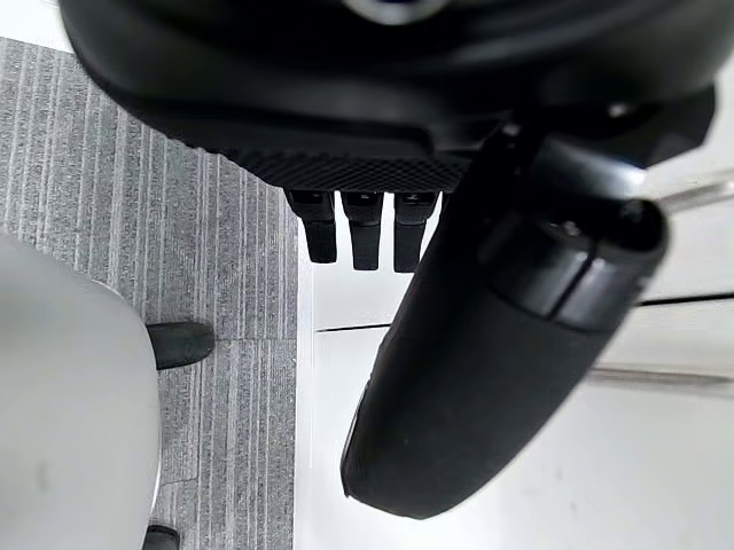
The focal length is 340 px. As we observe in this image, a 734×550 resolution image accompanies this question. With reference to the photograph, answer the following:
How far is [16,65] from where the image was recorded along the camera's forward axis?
46.7 centimetres

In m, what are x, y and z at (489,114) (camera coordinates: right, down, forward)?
(0.014, -0.023, 0.045)

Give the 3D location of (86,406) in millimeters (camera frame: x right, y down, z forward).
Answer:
(-142, 54, 161)

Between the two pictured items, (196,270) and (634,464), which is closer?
(634,464)

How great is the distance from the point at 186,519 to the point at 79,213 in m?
0.477

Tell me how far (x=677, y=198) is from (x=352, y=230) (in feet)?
0.412

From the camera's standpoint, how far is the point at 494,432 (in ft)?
0.174

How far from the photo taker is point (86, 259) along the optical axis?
1.599 feet

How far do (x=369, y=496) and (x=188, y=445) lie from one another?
57.6 cm

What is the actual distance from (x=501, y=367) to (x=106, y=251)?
62.5cm

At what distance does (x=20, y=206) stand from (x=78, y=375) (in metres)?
0.486

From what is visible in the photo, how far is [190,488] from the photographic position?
51.9cm

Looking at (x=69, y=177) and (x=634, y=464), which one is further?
(x=69, y=177)

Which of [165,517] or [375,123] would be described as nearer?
[375,123]

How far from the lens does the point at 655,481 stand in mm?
133

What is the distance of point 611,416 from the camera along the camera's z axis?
14.9 centimetres

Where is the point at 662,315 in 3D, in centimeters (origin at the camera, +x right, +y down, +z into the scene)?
(10.8, 0.9, 13.4)

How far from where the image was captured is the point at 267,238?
612 millimetres

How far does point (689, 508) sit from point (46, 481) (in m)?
0.246

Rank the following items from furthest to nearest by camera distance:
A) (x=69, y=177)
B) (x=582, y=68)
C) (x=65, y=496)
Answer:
(x=69, y=177) > (x=65, y=496) > (x=582, y=68)

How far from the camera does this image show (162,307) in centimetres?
52.5

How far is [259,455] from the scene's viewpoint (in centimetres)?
57.0

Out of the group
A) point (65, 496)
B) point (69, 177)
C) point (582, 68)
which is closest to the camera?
point (582, 68)
